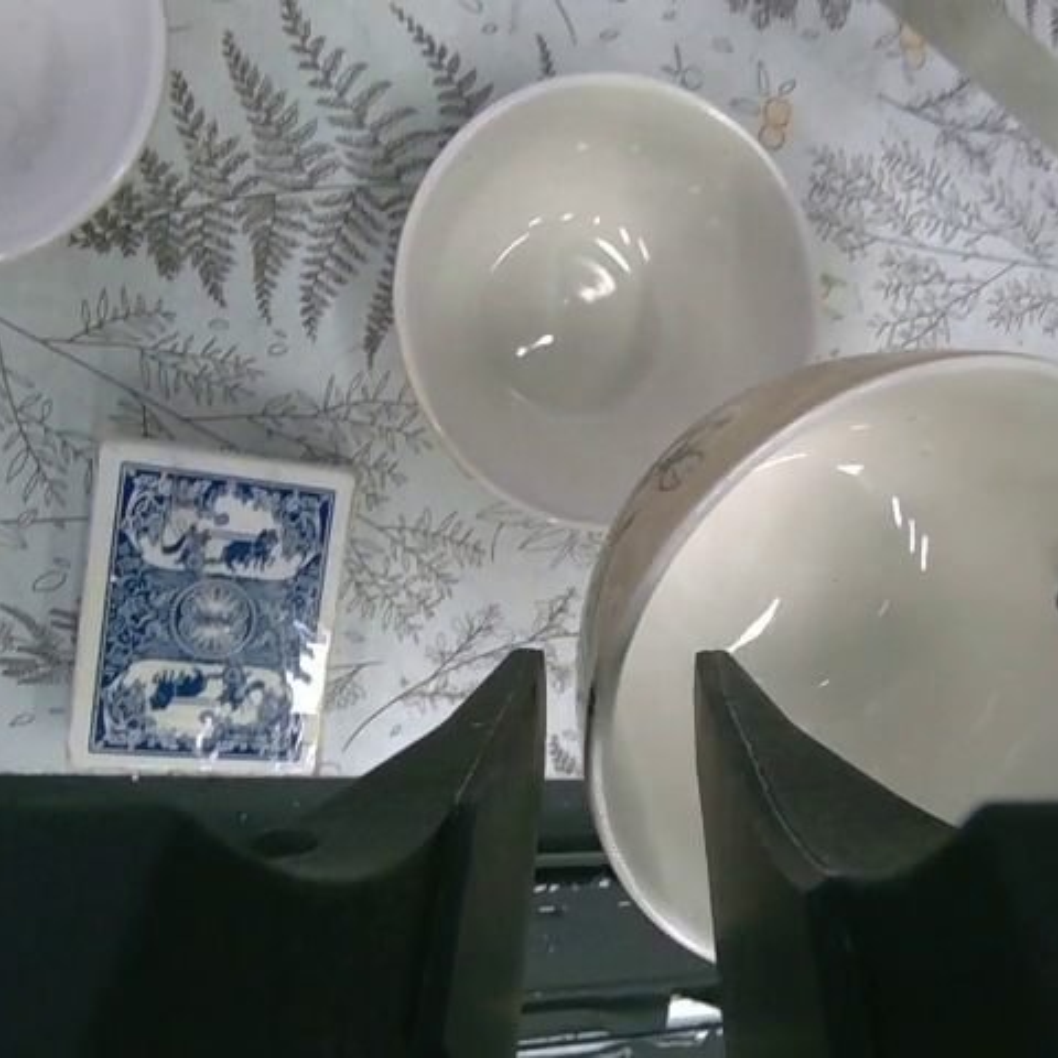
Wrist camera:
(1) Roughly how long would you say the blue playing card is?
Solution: 0.089 m end to end.
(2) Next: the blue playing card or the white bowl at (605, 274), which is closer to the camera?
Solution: The blue playing card is closest.
